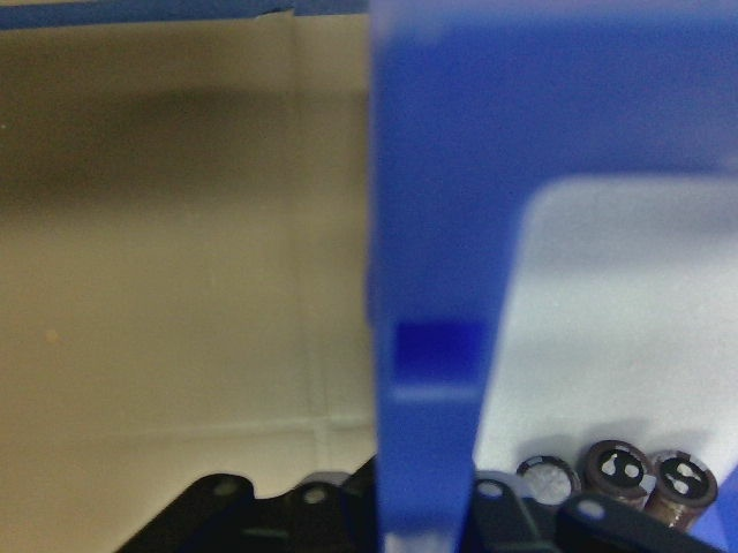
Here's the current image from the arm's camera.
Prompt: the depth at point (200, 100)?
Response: about 26.5 centimetres

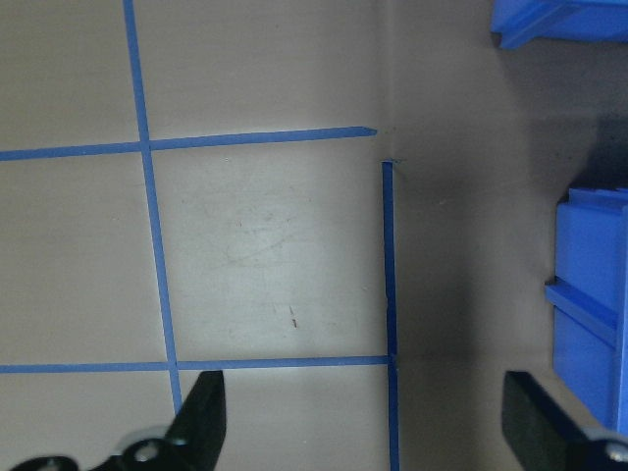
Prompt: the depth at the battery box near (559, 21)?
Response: about 33.2 centimetres

